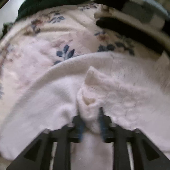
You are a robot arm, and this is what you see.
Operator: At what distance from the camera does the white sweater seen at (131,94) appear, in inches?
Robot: ~4.3 inches
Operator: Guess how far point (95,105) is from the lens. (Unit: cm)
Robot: ~10.2 centimetres
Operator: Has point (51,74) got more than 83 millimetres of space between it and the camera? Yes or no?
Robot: yes
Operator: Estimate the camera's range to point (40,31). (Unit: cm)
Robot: ~19.9 centimetres
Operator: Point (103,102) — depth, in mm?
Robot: ~108 millimetres
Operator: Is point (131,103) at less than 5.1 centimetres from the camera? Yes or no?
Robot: no
